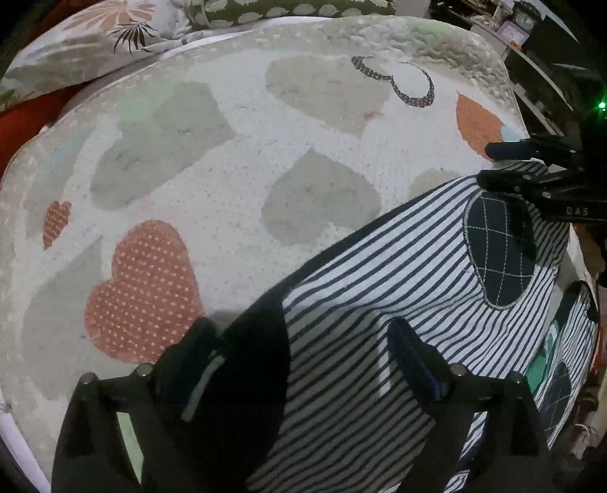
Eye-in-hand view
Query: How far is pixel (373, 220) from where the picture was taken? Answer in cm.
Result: 12.8
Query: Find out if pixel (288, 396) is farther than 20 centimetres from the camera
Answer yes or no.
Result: no
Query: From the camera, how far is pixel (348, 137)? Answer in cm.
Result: 14.8
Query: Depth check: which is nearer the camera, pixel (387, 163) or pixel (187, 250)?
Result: pixel (187, 250)
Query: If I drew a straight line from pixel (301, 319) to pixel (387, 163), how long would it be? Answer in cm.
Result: 11.5
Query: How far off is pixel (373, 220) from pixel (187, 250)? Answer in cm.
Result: 10.5
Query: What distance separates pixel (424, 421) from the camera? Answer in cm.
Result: 8.9
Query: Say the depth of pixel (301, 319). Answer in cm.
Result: 10.8
